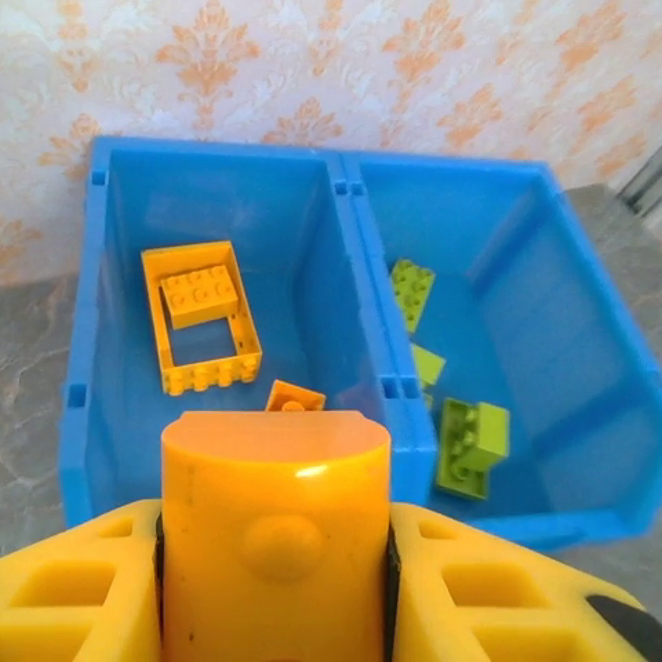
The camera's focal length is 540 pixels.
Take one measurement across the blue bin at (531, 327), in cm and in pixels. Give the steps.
Physical size ≈ 30.2 cm
Edge pixels: (75, 330), (652, 359)
Apparent size = √((652 − 75)² + (359 − 330)²) = 578 px
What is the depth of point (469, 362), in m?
0.408
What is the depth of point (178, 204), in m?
0.359
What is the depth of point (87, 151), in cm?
33.1
